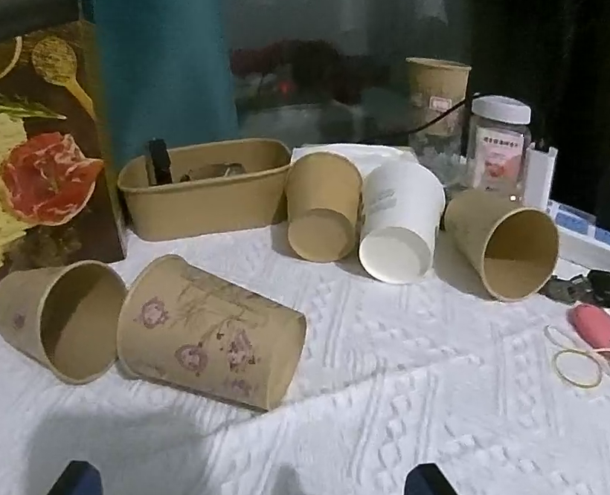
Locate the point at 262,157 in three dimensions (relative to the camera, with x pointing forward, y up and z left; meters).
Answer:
(0.488, 0.098, 0.044)

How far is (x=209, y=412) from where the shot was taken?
0.767 ft

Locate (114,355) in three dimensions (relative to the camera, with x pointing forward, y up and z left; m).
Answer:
(0.268, -0.067, 0.122)

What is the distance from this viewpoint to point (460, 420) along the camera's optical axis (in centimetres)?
22.7

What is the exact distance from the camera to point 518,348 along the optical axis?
0.908ft

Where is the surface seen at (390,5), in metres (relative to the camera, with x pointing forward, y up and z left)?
(1.100, 0.664, -0.242)

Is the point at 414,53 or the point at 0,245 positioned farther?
the point at 414,53

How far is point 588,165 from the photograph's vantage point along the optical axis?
2.714ft

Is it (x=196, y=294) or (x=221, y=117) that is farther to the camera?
(x=221, y=117)

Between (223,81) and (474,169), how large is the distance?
0.28 meters

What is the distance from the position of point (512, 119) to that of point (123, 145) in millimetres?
407

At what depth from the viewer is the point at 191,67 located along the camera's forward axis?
0.43 m

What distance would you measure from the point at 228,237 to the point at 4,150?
213mm

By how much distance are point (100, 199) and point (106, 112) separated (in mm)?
131

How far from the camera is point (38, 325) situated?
21.8 centimetres

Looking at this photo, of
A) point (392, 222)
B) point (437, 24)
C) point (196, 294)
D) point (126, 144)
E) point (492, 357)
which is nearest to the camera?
point (196, 294)

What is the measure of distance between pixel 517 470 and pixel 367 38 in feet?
3.75

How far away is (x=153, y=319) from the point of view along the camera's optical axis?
217 millimetres

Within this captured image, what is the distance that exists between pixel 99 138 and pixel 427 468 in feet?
1.11

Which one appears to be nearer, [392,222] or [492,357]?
[492,357]

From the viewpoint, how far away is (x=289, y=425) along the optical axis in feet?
0.74

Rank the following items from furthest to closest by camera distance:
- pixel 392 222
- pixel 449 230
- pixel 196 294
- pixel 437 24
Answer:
pixel 437 24, pixel 449 230, pixel 392 222, pixel 196 294

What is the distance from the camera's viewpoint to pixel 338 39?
3.587ft
